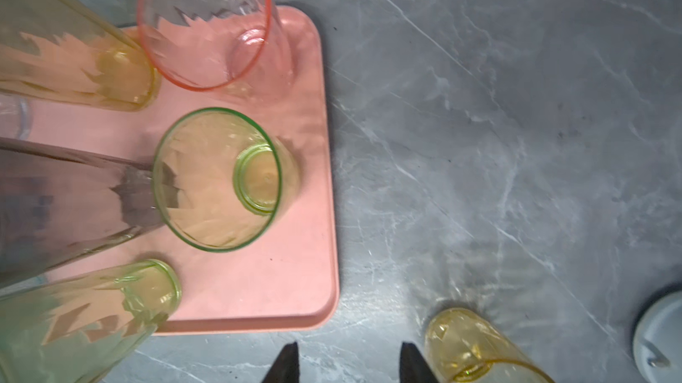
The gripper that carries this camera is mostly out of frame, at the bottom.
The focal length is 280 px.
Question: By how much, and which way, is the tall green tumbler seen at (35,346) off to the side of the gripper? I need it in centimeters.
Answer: left 17.1 centimeters

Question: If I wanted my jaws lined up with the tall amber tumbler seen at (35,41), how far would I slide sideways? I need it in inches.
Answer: left 7.1 inches

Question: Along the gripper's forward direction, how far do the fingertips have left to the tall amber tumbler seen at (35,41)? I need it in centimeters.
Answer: 12.1 centimeters

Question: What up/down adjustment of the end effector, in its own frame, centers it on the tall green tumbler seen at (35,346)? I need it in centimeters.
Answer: down 5.0 centimeters

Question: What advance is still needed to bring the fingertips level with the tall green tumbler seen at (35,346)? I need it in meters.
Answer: 0.042 meters

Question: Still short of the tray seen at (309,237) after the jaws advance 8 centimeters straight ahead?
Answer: yes

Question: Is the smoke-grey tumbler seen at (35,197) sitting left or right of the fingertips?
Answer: left

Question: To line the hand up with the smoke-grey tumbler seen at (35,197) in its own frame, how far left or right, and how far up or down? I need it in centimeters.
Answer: left 16.3 centimeters; up 2.2 centimeters

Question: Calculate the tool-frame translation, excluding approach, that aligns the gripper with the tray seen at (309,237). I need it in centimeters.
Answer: left 3.2 centimeters; down 6.1 centimeters

